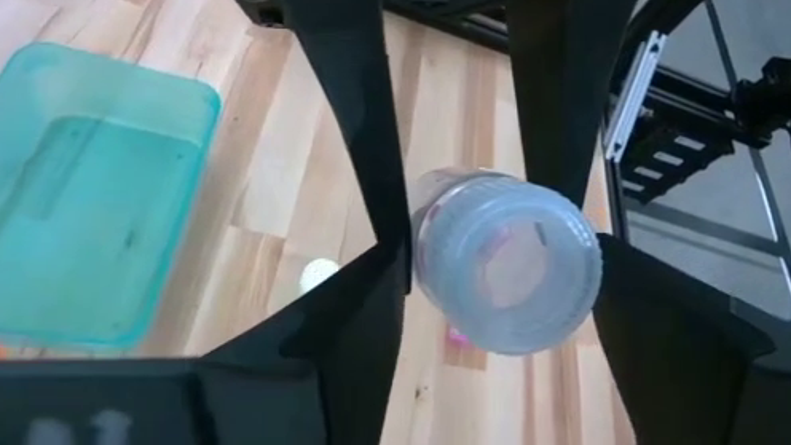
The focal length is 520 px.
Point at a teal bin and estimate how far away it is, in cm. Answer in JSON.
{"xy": [59, 196], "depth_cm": 35.8}
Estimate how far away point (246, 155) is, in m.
0.43
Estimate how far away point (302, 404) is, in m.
0.05
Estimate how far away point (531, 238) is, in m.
0.09
